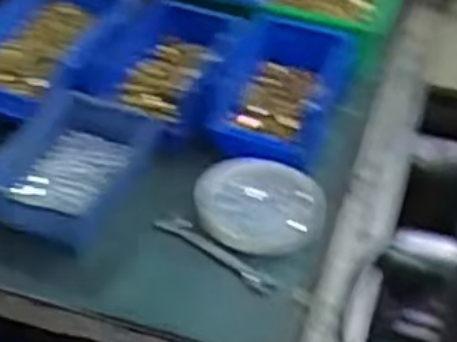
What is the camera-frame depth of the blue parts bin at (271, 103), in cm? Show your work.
Opposite edges: (299, 21), (254, 157)
Actual size across the line of sight ≈ 14.7 cm
Apparent size = sqrt((299 - 254)^2 + (157 - 21)^2) = 143 px
Focal length ≈ 830 px
Distance = focal length * actual size / apparent size = 830 * 14.7 / 143 = 85.3 cm
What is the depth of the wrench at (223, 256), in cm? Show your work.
Opposite edges: (163, 218), (274, 291)
Actual size across the line of sight ≈ 11.6 cm
Apparent size = sqrt((274 - 163)^2 + (291 - 218)^2) = 133 px
Distance = focal length * actual size / apparent size = 830 * 11.6 / 133 = 72.4 cm
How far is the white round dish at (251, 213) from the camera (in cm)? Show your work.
Opposite edges: (193, 205), (326, 205)
Actual size across the line of sight ≈ 12.3 cm
Apparent size = 326 - 193 = 133 px
Distance = focal length * actual size / apparent size = 830 * 12.3 / 133 = 76.8 cm
